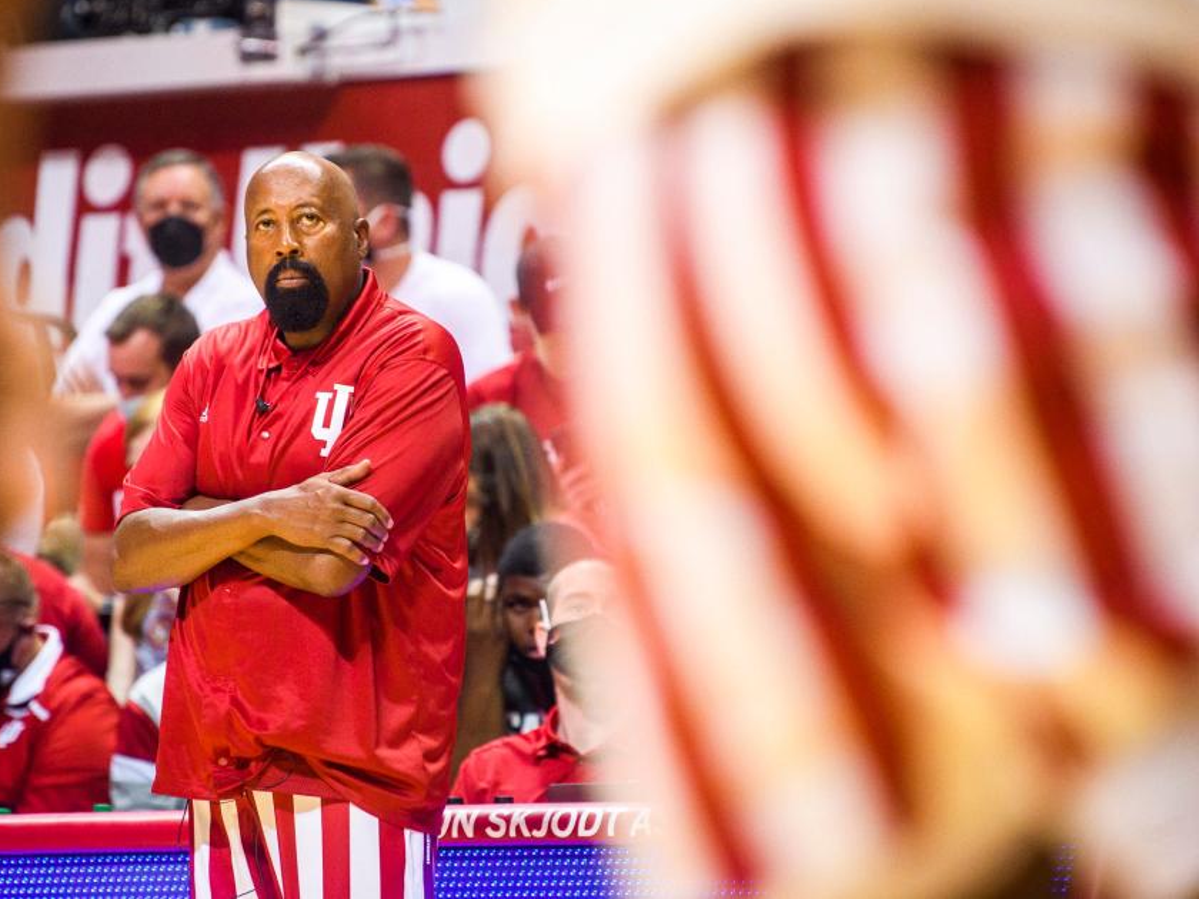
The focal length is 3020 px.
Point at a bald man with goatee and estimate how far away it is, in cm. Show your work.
Position in the image: (309, 564)
Opposite edges: (309, 159), (309, 895)
Apparent size = 895 - 159 = 736 px
Actual size ≈ 121.3 cm
Depth = focal length * actual size / apparent size = 3020 * 121.3 / 736 = 497.7 cm
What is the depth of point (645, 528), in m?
2.85
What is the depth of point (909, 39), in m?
2.77
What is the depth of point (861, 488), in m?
2.79
